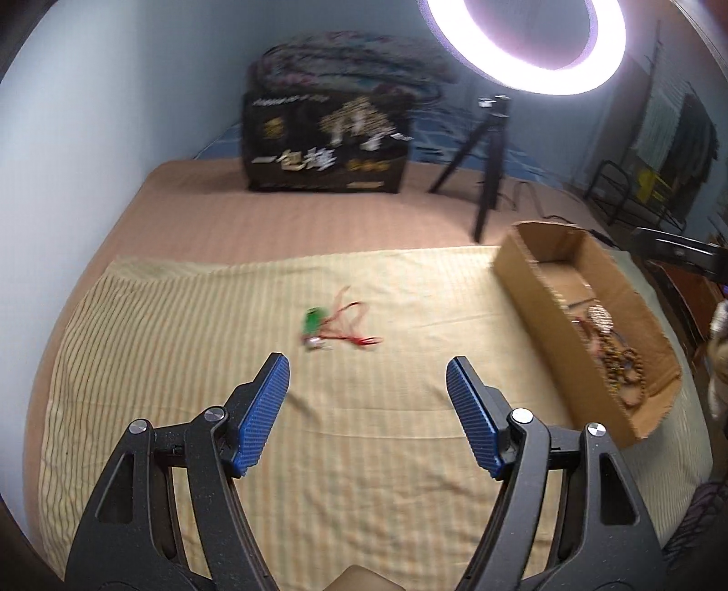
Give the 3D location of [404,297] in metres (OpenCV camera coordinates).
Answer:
(0.037, 0.010, 0.262)

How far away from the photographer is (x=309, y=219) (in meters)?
0.335

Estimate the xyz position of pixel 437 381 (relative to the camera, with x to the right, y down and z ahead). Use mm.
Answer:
(57, 74, 206)

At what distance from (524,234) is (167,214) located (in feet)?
1.522

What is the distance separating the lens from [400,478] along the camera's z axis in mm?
154

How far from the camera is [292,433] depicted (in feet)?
0.552

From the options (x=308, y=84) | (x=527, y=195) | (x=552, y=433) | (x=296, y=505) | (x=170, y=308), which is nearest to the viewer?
(x=552, y=433)

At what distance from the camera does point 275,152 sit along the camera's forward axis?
0.331 m

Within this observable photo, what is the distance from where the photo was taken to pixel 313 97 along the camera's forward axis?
0.966 ft

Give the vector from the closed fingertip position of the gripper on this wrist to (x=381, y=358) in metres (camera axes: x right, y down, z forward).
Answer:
(0.013, 0.021, 0.086)

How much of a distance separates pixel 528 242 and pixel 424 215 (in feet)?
0.478

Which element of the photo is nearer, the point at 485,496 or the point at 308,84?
the point at 485,496

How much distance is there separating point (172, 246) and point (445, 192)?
411mm

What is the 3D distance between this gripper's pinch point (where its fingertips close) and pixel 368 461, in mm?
88

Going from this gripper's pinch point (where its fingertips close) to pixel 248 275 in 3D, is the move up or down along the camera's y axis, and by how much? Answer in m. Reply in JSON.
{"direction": "up", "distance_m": 0.046}

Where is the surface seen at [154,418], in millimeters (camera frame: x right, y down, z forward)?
(-160, 100, 150)

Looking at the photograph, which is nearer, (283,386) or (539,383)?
(283,386)

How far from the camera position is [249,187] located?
375 millimetres

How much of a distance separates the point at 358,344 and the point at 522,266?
0.563ft

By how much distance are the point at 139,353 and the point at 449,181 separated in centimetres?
51.2

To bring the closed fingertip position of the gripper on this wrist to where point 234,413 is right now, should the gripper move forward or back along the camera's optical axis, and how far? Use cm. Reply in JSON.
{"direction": "back", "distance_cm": 5.7}

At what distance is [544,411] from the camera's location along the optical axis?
190 mm

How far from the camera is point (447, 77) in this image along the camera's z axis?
2.646 ft

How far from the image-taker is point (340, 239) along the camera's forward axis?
314 millimetres

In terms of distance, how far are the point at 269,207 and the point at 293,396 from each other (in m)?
0.254

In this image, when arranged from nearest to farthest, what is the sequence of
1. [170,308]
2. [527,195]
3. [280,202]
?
[170,308]
[280,202]
[527,195]

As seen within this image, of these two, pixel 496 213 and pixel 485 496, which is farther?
pixel 496 213
